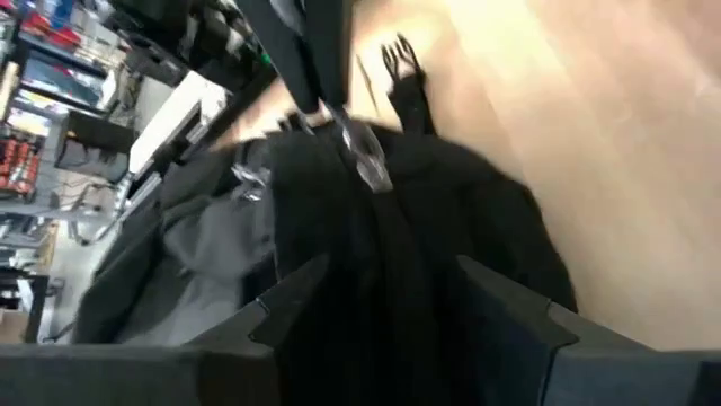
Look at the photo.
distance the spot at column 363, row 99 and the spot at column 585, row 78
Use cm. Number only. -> 16.4
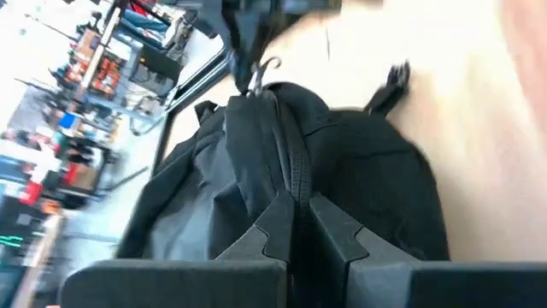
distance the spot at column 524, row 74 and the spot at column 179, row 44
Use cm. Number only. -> 410.0
